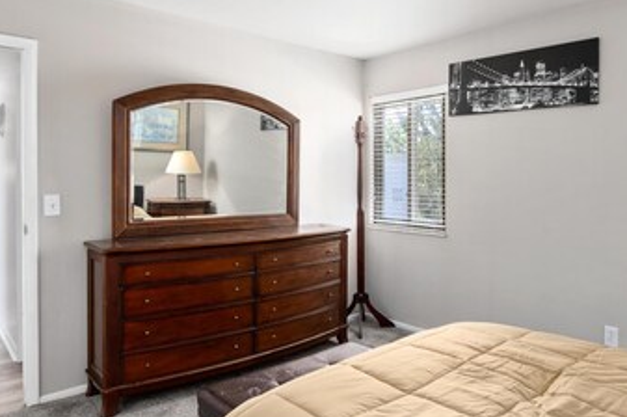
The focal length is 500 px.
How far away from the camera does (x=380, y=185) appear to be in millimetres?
4692

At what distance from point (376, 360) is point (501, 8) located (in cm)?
253

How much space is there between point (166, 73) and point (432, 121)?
2.03m

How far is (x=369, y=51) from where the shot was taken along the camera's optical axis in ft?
14.4

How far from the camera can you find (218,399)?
225cm

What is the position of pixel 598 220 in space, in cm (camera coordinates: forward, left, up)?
(292, -181, -8)

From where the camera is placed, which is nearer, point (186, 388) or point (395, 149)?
point (186, 388)

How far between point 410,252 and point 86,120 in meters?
2.57

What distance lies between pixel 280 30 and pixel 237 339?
2.27 metres

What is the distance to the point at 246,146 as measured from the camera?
4.11 m

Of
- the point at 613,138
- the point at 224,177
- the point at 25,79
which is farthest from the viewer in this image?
the point at 224,177

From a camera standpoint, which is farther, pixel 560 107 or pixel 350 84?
pixel 350 84

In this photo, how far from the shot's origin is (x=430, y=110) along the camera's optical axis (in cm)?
410

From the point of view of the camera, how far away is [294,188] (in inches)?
170

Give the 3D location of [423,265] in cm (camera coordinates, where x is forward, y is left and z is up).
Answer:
(419, -95, -48)

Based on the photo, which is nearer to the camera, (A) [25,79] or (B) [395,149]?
(A) [25,79]

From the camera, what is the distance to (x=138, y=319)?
3.16m

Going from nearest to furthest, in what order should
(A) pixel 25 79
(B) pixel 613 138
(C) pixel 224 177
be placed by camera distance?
(B) pixel 613 138 < (A) pixel 25 79 < (C) pixel 224 177

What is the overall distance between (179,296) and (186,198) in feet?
2.80

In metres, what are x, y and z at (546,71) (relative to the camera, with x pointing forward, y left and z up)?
(3.15, -1.59, 0.94)

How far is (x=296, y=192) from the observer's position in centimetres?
432

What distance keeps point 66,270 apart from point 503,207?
2879 millimetres

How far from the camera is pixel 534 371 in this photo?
158cm
